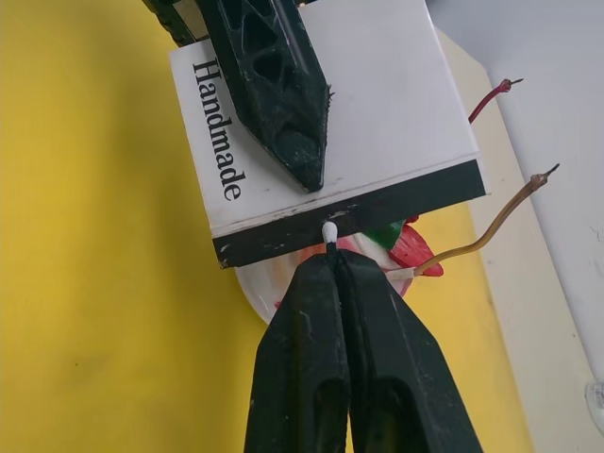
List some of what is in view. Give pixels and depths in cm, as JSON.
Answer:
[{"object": "match", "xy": [329, 231], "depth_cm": 11.4}]

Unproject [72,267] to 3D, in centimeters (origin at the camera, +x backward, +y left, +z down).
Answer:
(-16.5, 10.3, 1.9)

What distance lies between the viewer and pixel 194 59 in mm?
125

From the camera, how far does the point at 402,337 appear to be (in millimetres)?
65

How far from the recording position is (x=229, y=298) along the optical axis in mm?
208

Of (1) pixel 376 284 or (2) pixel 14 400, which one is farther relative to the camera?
(2) pixel 14 400

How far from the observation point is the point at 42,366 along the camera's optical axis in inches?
5.73

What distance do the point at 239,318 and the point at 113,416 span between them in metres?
0.07

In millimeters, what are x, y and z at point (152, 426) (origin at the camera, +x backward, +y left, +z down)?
(-161, 66, 88)

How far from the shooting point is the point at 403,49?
0.12m

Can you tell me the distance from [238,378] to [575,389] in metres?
0.48

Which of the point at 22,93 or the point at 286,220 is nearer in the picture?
the point at 286,220

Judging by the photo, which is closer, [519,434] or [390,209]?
[390,209]

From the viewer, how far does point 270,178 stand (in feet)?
0.39

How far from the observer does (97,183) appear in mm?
185

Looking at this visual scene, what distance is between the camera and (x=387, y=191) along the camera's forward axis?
0.12 metres

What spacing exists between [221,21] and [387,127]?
0.06 m

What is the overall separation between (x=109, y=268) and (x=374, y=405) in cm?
15.4
